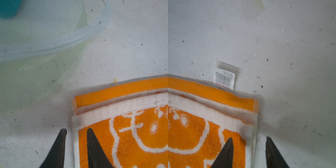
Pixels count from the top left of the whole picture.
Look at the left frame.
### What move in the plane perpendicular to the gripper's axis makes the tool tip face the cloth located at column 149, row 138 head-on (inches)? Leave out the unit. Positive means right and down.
(+4.0, +1.5)

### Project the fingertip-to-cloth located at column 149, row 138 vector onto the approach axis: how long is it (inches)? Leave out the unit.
0.9

